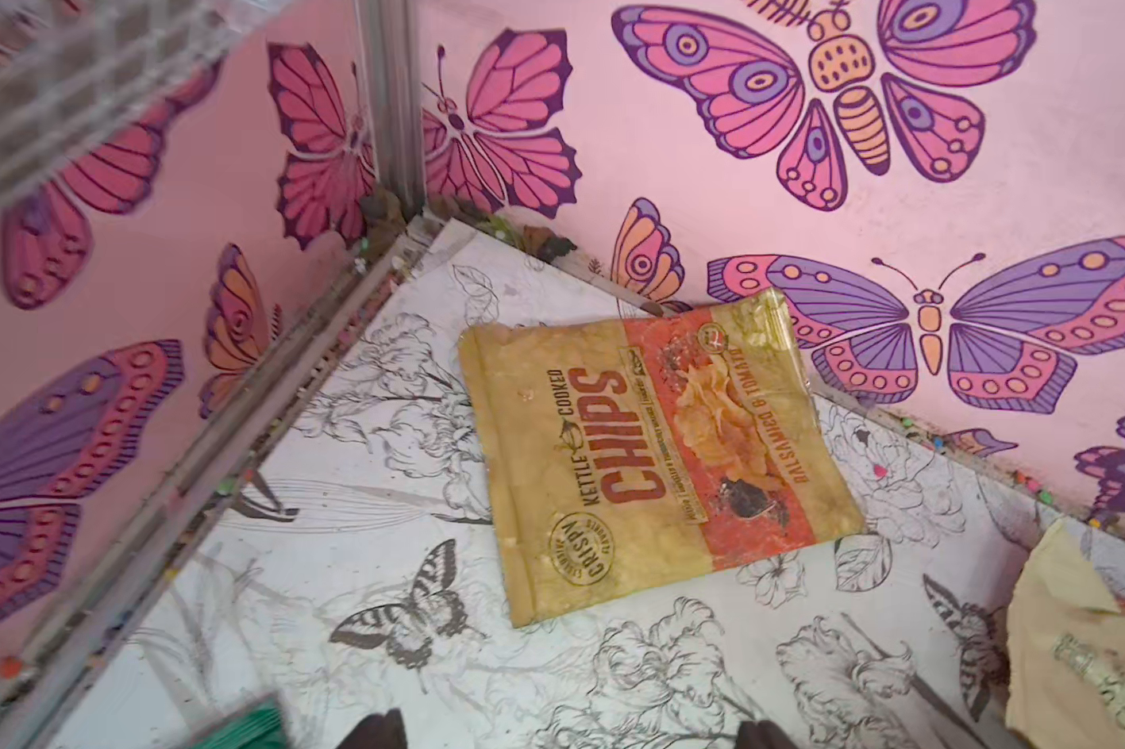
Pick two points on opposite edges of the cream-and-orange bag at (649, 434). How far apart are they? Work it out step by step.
Actual span: about 21.1 cm
Edges: (617, 320), (689, 577)
Span in pixels = sqrt((689 - 617)^2 + (577 - 320)^2) = 267 px
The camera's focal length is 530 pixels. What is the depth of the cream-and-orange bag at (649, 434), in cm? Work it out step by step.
Depth = focal length * actual span / span in pixels = 530 * 21.1 / 267 = 41.9 cm
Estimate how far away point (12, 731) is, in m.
0.292
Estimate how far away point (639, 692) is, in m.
0.345
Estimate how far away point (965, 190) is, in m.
0.347
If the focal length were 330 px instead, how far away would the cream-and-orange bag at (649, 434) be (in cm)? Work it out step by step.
Depth = focal length * actual span / span in pixels = 330 * 21.1 / 267 = 26.1 cm
